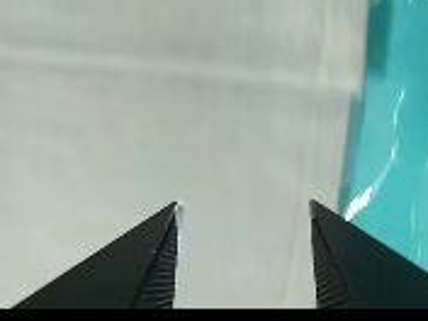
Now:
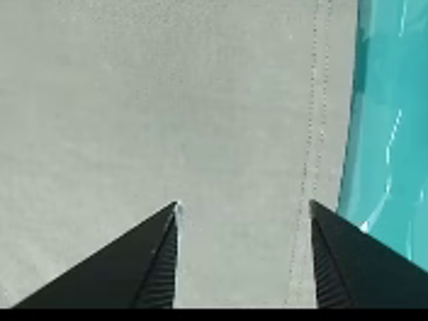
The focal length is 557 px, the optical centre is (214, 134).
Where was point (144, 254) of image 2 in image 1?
on the gripper
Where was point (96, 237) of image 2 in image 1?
hidden
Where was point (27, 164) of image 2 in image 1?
[25, 211]
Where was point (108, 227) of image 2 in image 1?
hidden
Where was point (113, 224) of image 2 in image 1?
hidden
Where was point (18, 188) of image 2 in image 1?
[16, 233]
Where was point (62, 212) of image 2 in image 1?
[58, 258]
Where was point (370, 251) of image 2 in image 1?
on the gripper
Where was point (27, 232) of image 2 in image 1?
[25, 274]
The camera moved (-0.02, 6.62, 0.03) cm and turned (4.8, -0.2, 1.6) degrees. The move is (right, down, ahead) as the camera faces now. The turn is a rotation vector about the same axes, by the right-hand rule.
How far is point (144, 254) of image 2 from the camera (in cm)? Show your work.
In image 1: it moves with the camera, so can't triangulate
Depth by eye ≈ 12.8 cm
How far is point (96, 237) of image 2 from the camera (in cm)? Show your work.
In image 1: hidden, so can't triangulate
Depth by eye ≈ 35.9 cm
